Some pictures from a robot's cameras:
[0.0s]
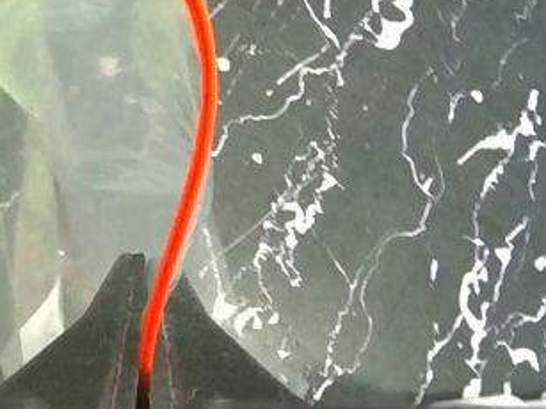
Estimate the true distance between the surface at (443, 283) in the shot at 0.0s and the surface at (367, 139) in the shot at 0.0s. 7.9cm
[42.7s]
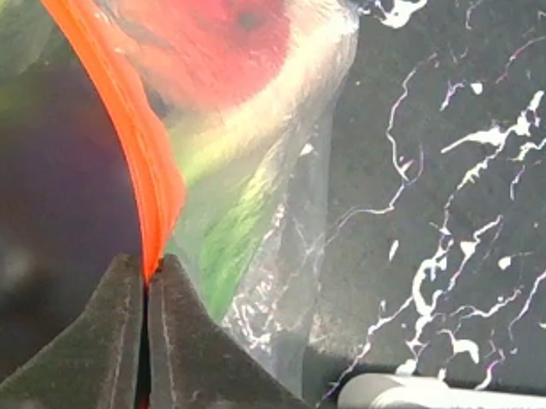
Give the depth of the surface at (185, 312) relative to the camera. 11.0cm
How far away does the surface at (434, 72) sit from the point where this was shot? 41.1cm
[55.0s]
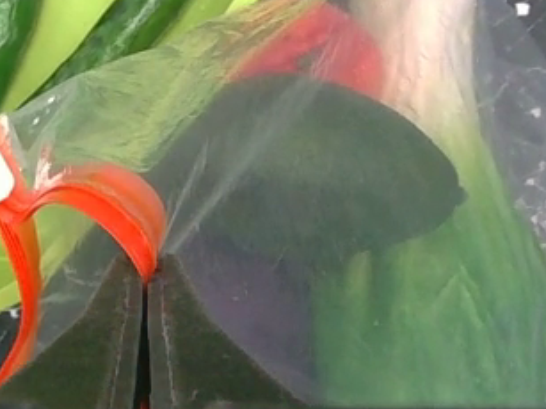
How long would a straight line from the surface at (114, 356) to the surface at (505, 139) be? 30.8cm
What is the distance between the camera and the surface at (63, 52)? 38.3cm
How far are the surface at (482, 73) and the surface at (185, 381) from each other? 31.5cm
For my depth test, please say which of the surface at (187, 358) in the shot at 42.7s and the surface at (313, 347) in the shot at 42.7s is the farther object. the surface at (313, 347) in the shot at 42.7s
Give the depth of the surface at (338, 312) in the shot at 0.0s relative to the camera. 37.3cm
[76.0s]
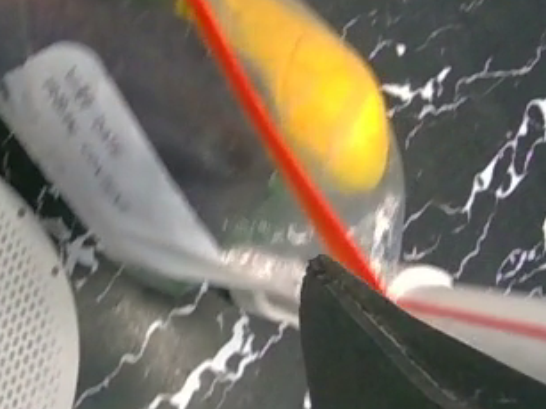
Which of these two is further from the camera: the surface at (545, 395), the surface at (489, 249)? the surface at (489, 249)
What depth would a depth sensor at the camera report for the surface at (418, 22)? 49.1cm
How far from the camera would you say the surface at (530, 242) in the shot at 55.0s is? 36.3cm
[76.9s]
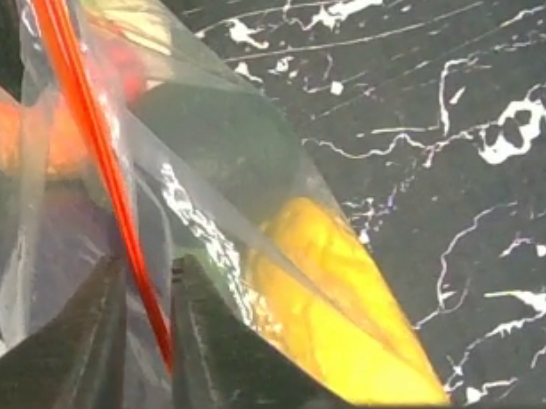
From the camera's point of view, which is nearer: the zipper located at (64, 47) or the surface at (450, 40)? the zipper located at (64, 47)
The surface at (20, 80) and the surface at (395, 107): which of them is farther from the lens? the surface at (395, 107)
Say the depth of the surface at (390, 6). 40.5cm
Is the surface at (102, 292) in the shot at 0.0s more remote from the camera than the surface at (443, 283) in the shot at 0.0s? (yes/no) no
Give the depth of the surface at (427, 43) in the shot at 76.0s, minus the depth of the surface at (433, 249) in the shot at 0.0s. 9.8cm
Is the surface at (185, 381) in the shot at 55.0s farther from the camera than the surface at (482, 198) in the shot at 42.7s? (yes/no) no
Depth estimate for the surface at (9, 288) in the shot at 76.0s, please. 32.5cm
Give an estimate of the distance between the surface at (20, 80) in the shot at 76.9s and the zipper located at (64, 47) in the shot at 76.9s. 1.9cm
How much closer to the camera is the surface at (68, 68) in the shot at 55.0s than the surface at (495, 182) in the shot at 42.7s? 5.8cm
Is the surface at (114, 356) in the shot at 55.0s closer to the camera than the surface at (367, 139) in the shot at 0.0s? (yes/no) yes
